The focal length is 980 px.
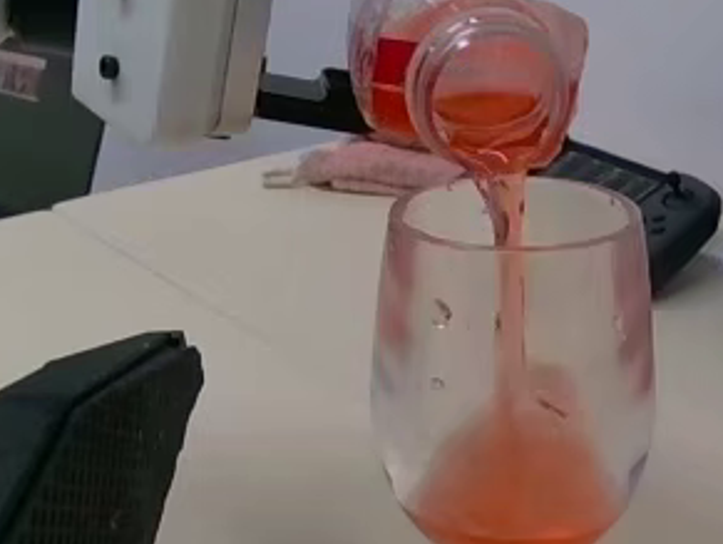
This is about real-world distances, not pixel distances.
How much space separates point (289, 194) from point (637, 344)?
0.558 metres

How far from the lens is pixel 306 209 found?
0.734 meters

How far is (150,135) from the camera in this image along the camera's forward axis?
0.217 meters

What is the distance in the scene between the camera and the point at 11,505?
6.8 centimetres

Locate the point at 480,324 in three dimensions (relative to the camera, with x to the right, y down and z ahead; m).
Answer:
(0.026, 0.011, 0.214)

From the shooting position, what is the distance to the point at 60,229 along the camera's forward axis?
0.698m

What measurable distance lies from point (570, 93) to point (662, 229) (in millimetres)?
359

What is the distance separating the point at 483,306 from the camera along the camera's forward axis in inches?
8.36

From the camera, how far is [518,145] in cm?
23.5

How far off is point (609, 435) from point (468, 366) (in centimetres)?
3.8

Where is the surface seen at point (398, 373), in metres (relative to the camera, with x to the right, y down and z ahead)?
(0.009, 0.024, 0.230)

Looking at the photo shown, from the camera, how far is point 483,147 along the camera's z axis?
0.234 metres

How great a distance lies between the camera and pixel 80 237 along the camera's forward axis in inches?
26.82

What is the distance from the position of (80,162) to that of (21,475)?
0.922m

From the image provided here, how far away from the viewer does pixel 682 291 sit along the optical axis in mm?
587

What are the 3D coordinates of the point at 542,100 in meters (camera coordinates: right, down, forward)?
(0.043, -0.041, 0.231)
